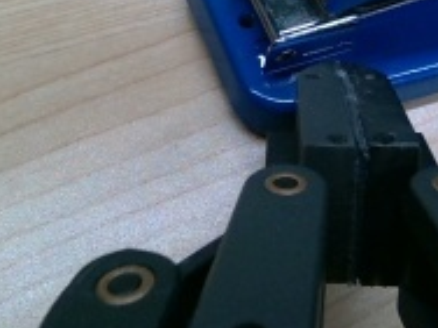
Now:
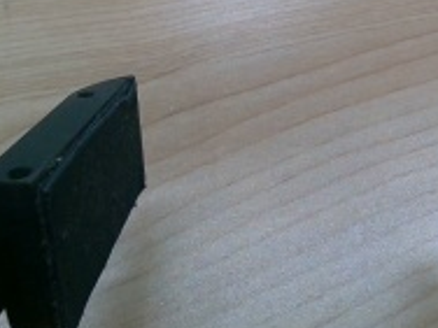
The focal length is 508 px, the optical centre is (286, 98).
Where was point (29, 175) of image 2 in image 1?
on the gripper
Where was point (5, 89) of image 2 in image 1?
out of view
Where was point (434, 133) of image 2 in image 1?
[104, 209]
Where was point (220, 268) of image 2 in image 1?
out of view
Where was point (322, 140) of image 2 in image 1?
out of view
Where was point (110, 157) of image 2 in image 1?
on the gripper
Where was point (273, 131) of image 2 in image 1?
out of view
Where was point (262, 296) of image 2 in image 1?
out of view
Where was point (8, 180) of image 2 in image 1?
on the gripper
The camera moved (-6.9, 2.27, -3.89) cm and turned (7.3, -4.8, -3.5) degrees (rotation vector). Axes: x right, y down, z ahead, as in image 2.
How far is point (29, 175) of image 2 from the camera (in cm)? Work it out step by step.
Match in image 1: it moves with the camera, so can't triangulate
Depth ≈ 6.5 cm
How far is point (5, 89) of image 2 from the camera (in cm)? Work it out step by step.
Match in image 1: out of view, so can't triangulate
Depth ≈ 13.1 cm
